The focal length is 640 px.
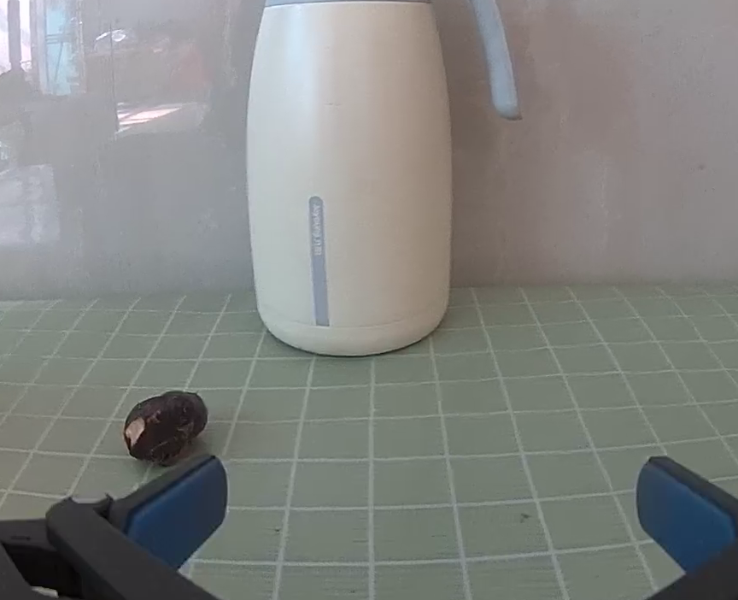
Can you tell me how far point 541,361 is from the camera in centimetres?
36.0

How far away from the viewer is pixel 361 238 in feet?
1.127

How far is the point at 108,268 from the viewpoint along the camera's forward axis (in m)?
0.493

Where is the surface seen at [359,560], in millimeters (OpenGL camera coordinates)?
(-5, -99, -230)

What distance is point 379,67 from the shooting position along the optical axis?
12.52 inches

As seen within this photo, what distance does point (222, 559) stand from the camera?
0.231m

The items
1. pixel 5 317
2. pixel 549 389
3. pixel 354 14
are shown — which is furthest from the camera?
pixel 5 317

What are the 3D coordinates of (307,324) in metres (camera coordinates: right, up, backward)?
(-0.036, -0.014, -0.365)

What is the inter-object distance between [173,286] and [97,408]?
0.602ft

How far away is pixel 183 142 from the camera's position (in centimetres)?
45.4

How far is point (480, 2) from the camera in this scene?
0.313 meters

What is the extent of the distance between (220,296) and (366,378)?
158mm

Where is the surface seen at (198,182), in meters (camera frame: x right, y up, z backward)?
(-0.130, 0.088, -0.465)

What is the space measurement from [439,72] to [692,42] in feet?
0.718

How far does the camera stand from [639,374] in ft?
1.116

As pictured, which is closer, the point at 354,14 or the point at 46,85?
the point at 354,14

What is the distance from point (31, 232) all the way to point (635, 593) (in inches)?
19.86

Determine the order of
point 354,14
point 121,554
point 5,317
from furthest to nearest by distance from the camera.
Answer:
1. point 5,317
2. point 354,14
3. point 121,554

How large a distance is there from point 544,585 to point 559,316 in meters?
0.231

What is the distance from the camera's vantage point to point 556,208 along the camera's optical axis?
18.05 inches

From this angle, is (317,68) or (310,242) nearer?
(317,68)

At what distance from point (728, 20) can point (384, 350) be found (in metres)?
0.355

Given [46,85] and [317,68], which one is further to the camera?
[46,85]
